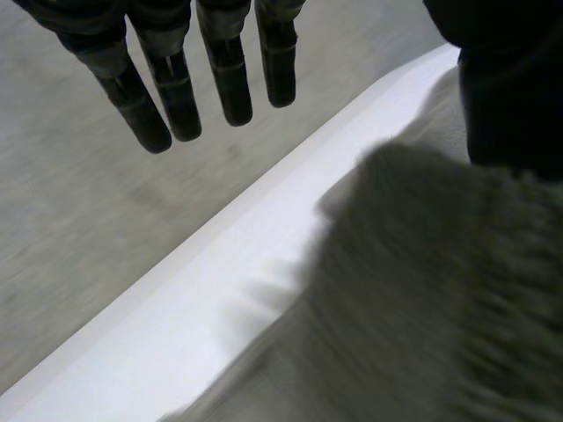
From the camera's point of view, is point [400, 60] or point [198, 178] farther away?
Point [400, 60]
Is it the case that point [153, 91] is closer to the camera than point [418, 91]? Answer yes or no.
No
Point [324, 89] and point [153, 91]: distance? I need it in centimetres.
36.4 centimetres
